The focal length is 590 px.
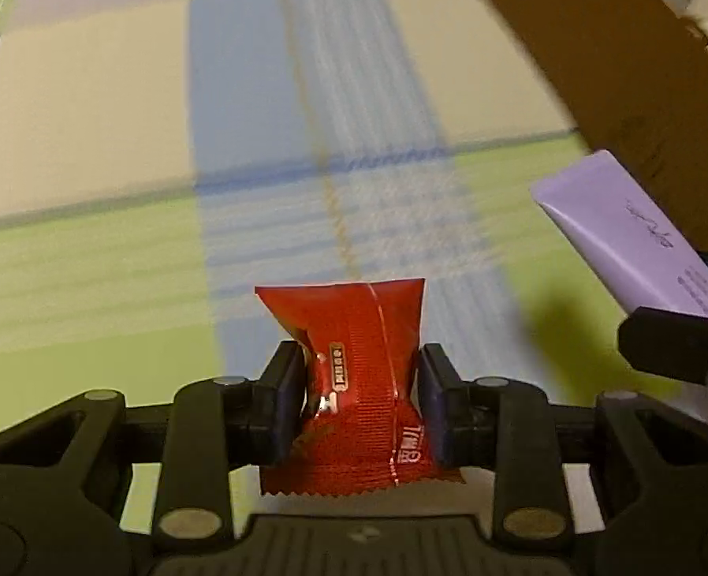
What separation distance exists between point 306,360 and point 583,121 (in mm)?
274

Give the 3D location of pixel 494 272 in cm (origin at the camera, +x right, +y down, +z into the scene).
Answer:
(7.2, -0.7, 29.7)

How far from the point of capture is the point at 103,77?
1.097 ft

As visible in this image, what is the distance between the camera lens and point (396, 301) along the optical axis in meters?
0.16

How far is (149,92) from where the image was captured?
332 millimetres

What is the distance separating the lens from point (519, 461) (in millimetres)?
78

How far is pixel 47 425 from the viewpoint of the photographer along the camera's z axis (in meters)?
0.09

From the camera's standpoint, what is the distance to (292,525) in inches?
2.56

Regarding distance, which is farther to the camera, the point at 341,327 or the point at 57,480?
the point at 341,327

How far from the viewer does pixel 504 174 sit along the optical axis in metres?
0.33

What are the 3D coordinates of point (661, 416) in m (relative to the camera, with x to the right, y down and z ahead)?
(0.050, 0.022, 0.086)

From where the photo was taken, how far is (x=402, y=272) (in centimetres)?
29.3

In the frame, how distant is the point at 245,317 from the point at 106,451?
0.19 m

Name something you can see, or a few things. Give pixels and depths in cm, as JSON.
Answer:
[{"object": "checked tablecloth", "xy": [80, 153], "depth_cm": 30.7}, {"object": "red snack packet", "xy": [355, 343], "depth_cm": 14.9}, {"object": "tube", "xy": [631, 232], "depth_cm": 16.2}, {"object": "open box", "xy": [577, 12], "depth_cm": 30.5}]

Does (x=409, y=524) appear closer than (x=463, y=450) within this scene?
Yes

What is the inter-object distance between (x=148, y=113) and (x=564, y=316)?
0.854 feet

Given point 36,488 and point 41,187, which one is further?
point 41,187

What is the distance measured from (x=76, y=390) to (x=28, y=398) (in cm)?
2.5
